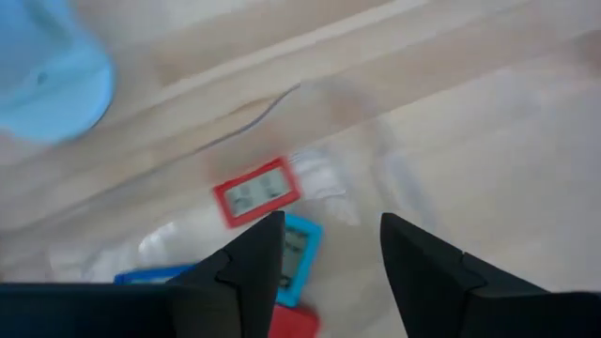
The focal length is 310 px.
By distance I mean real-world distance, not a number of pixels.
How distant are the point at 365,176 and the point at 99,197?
0.223 meters

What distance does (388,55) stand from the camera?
26.7 cm

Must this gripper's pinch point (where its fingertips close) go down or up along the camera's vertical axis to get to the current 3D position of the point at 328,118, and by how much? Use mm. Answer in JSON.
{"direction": "up", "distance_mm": 65}

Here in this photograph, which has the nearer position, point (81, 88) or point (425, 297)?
point (425, 297)

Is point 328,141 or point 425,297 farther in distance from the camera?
point 328,141

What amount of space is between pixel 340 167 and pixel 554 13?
23.9cm

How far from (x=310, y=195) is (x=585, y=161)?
231mm

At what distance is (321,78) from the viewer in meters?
0.264

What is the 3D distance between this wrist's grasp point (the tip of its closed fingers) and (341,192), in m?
0.142

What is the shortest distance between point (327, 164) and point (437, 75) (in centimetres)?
12.5

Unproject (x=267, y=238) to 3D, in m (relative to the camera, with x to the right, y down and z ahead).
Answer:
(-0.010, 0.018, 0.081)

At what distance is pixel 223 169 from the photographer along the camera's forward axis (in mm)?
254

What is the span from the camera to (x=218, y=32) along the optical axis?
0.271 meters

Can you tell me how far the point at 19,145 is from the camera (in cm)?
25.9

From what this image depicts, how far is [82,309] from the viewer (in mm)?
36

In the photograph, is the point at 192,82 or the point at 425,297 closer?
the point at 425,297

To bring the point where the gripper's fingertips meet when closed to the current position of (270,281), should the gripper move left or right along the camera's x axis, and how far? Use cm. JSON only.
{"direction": "left", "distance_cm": 1.9}

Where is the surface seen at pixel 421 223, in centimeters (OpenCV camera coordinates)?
(9.5, 4.2, 24.6)

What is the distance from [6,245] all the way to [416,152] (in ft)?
1.137

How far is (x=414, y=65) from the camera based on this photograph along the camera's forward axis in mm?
265

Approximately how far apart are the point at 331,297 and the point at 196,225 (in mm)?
122

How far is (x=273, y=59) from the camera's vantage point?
267 millimetres

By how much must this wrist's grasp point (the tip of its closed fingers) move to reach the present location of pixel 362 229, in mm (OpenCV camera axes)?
(37, 27, 136)

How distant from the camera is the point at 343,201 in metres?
0.249

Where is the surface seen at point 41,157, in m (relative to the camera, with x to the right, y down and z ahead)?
(-0.224, -0.013, 0.257)
